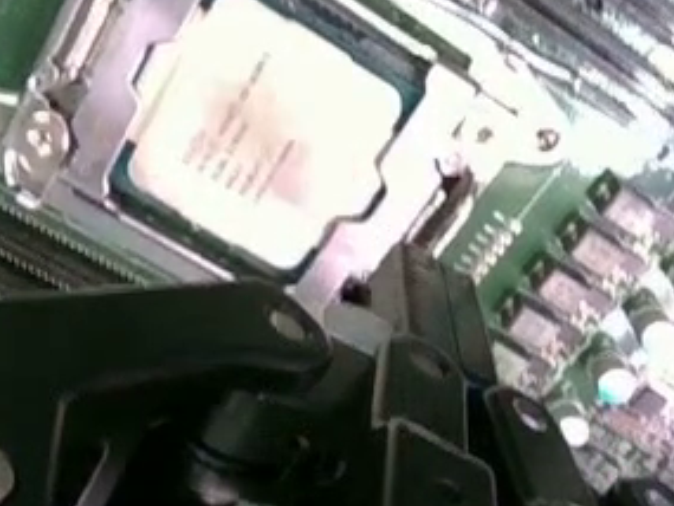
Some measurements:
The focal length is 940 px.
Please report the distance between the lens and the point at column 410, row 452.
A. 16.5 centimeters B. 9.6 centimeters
B
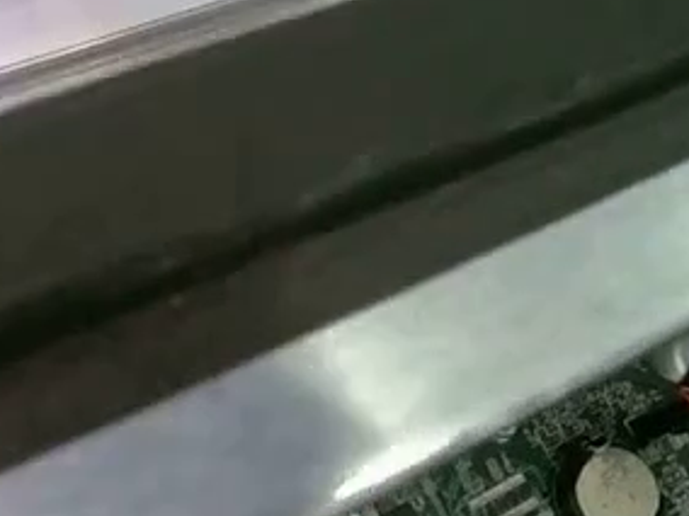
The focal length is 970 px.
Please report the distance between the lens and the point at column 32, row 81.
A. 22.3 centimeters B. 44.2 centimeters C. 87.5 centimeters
A
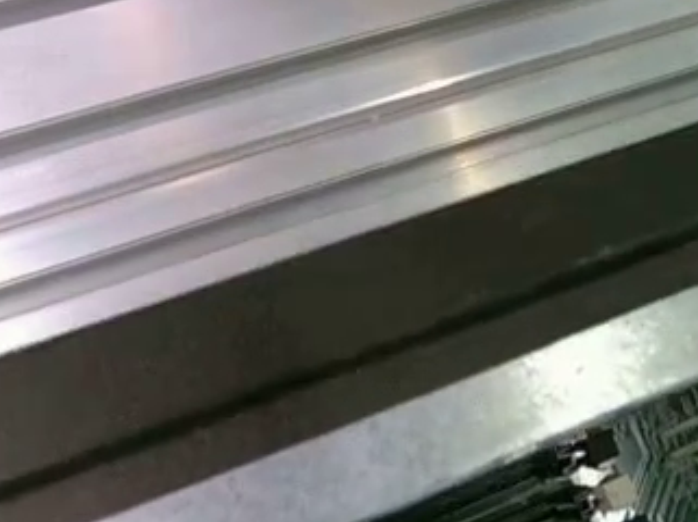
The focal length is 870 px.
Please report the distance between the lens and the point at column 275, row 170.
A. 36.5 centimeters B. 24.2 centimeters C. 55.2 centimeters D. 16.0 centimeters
B
